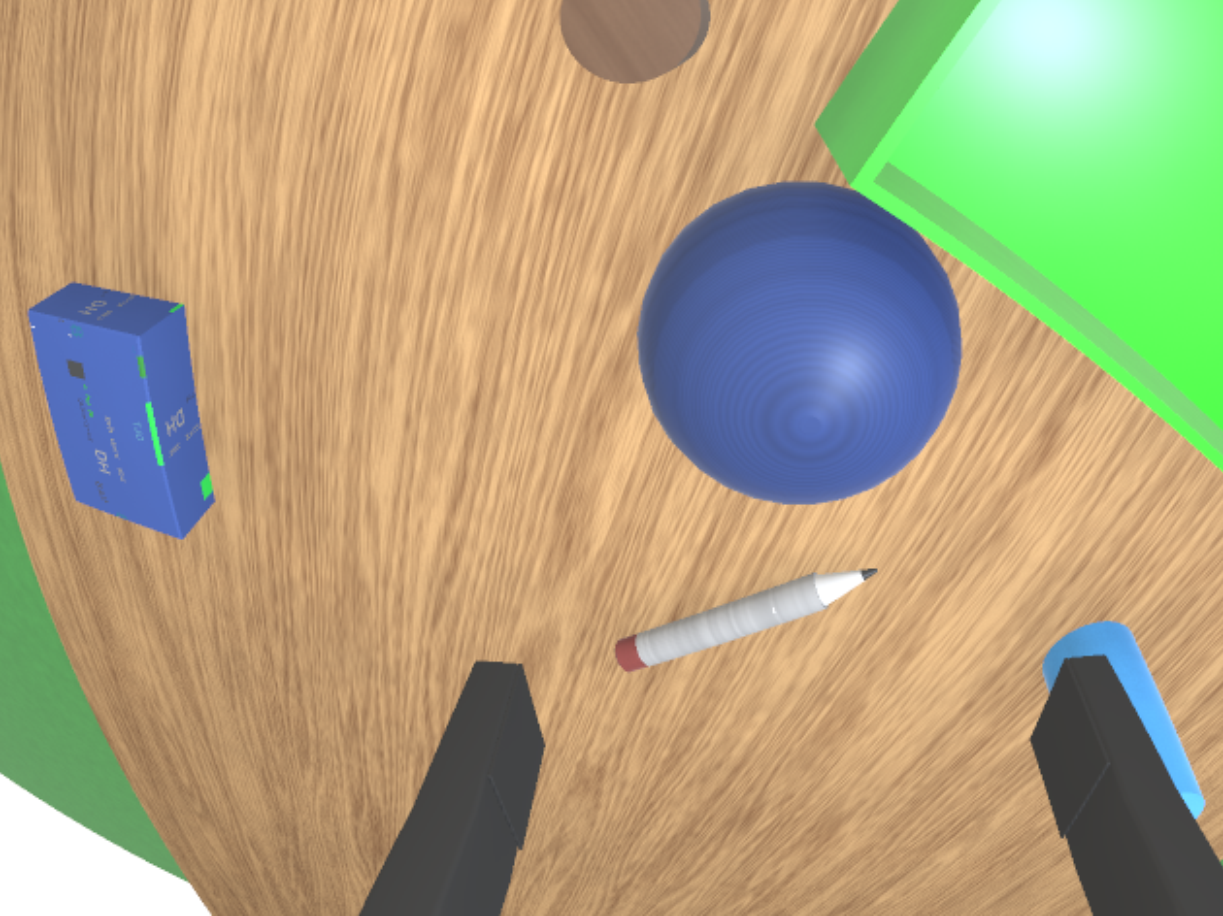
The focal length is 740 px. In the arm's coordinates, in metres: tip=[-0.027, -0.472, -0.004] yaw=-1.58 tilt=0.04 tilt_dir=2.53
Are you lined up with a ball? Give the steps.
Ball: at (798, 342)
Going straight down, the gripper lands at: (786, 488)
Error right in the picture ≈ 0.000 m
Error up in the picture ≈ 0.046 m
Picture right, in the arm's axes = (cos(yaw), sin(yaw)) = (cos(-1.58), sin(-1.58)) = (-0.009, -1.000)
Picture up, in the arm's axes = (-sin(yaw), cos(yaw)) = (1.000, -0.009)
Move = error right * picture right + error up * picture up = 0.000 * (-0.009, -1.000) + 0.046 * (1.000, -0.009) = (0.046, 0.000) m
New position = tip + move = (-0.027, -0.472) + (0.046, 0.000) = (0.019, -0.472) m
Distance to move = sqrt(0.046^2 + 0.000^2) = 0.046 m
Lined up (within 0.02 m)? 0.046 >= 0.02, so no
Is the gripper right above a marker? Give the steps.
Marker: at (736, 618)
Going straight down, the gripper lands at: (786, 488)
Error right in the picture ≈ -0.011 m
Error up in the picture ≈ -0.072 m
Picture right, in the arm's axes = (cos(yaw), sin(yaw)) = (cos(-1.58), sin(-1.58)) = (-0.009, -1.000)
Picture up, in the arm's axes = (-sin(yaw), cos(yaw)) = (1.000, -0.009)
Move = error right * picture right + error up * picture up = -0.011 * (-0.009, -1.000) + (-0.072) * (1.000, -0.009) = (-0.072, 0.012) m
New position = tip + move = (-0.027, -0.472) + (-0.072, 0.012) = (-0.099, -0.460) m
Distance to move = sqrt((-0.072)^2 + 0.012^2) = 0.073 m
Lined up (within 0.02 m)? 0.073 >= 0.02, so no
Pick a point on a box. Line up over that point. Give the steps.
Box: at (125, 404)
Going straight down, the gripper lands at: (786, 488)
Error right in the picture ≈ -0.198 m
Error up in the picture ≈ 0.013 m
Picture right, in the arm's axes = (cos(yaw), sin(yaw)) = (cos(-1.58), sin(-1.58)) = (-0.009, -1.000)
Picture up, in the arm's axes = (-sin(yaw), cos(yaw)) = (1.000, -0.009)
Move = error right * picture right + error up * picture up = -0.198 * (-0.009, -1.000) + 0.013 * (1.000, -0.009) = (0.015, 0.198) m
New position = tip + move = (-0.027, -0.472) + (0.015, 0.198) = (-0.012, -0.274) m
Distance to move = sqrt(0.015^2 + 0.198^2) = 0.199 m
Lined up already (within 0.02 m)? 0.199 >= 0.02, so no
